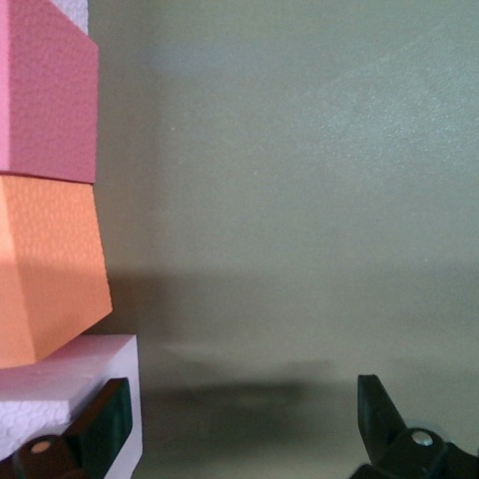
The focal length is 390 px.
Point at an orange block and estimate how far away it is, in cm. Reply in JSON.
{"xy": [30, 286], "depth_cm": 12.2}
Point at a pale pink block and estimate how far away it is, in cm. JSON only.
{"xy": [1, 408], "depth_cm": 11.8}
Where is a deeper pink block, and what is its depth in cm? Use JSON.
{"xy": [23, 65], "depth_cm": 11.8}
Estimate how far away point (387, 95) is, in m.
0.171
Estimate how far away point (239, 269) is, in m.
0.178
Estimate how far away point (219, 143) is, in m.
0.173
